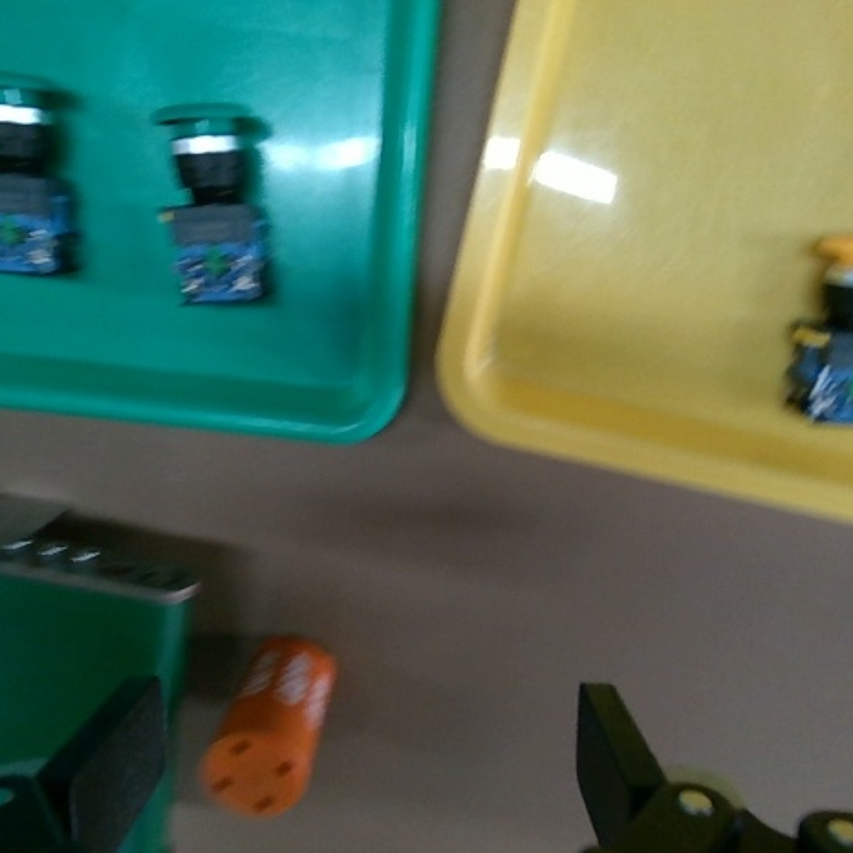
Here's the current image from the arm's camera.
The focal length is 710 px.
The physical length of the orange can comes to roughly 0.085 m.
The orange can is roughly 0.042 m across.
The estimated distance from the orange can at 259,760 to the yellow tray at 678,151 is 0.317 m.
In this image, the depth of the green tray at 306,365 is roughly 0.331 m.
